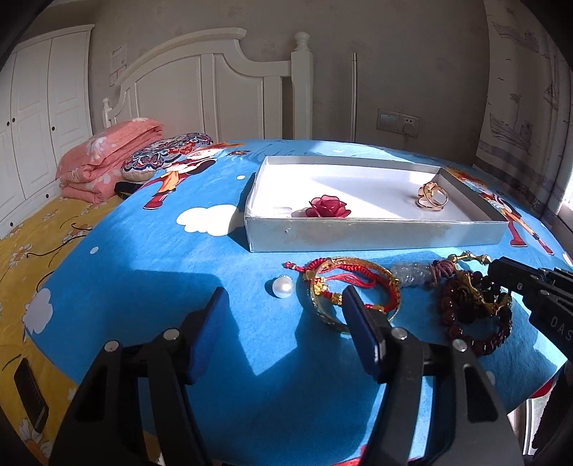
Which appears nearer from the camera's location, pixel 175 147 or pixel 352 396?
pixel 352 396

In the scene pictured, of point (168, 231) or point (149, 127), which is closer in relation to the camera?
point (168, 231)

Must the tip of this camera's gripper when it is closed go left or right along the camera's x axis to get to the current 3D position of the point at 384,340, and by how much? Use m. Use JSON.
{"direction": "right", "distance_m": 0.037}

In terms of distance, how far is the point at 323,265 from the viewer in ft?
0.504

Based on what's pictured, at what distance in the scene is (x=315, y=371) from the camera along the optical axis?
0.099 metres

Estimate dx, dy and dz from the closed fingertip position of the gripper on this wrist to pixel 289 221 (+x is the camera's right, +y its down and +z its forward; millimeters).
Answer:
(3, -45, 27)

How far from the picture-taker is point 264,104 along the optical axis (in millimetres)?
800

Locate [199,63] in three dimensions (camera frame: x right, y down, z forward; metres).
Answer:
(-0.407, -0.812, 0.744)

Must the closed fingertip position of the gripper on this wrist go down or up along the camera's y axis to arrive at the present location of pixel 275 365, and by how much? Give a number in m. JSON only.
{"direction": "down", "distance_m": 0.034}

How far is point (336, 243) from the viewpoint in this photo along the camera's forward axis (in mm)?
170

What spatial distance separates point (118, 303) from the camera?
0.129 m

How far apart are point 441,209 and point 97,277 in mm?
389

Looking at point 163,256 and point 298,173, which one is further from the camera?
point 298,173

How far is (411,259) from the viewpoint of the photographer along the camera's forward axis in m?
0.166

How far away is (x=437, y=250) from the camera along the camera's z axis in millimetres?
173

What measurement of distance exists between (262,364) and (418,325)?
99 mm

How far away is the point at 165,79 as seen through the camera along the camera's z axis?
2.700ft

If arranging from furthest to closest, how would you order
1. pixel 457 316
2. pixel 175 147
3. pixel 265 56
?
pixel 265 56, pixel 175 147, pixel 457 316

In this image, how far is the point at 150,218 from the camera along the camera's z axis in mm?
230

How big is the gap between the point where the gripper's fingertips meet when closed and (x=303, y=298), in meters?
0.016

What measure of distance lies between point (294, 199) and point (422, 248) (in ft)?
0.476

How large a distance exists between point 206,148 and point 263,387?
1.688 ft

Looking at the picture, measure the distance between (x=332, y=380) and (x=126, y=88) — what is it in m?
1.686

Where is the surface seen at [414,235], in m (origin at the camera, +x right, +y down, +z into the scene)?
(0.109, -0.001, 0.165)

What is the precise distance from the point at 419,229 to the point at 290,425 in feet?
0.549

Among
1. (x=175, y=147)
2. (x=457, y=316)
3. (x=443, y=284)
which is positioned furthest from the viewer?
(x=175, y=147)

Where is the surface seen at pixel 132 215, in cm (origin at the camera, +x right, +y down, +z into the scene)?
(-20.2, -2.7, 24.0)
